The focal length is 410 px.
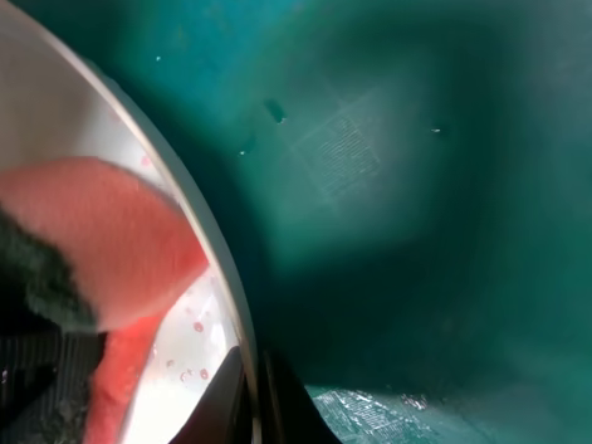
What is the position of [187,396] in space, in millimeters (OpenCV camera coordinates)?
(-28, 45, 102)

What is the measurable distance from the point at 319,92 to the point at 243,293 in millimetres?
46

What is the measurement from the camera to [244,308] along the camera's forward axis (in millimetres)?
90

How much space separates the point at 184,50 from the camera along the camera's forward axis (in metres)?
0.082

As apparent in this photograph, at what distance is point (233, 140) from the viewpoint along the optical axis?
8.5 centimetres

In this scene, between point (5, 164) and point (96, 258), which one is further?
point (5, 164)

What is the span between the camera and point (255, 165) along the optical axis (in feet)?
0.279

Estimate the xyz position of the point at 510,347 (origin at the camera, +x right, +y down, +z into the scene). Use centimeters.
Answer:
(4.1, 2.4, 8.2)

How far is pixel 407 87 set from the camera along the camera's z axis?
0.074 m

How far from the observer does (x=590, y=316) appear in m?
0.077

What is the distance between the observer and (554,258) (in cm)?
7.6

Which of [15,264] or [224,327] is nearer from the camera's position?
[15,264]

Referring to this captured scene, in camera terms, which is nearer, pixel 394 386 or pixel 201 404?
pixel 201 404

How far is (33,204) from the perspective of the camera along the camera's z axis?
2.85 inches

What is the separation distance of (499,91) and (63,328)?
91 millimetres

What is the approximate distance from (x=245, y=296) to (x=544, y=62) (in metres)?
0.071

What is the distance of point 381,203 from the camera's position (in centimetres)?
8.1

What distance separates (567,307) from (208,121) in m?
0.077

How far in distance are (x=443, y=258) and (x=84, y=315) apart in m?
0.069

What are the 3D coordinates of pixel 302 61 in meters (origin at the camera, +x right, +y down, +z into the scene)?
(0.001, -0.030, 0.077)
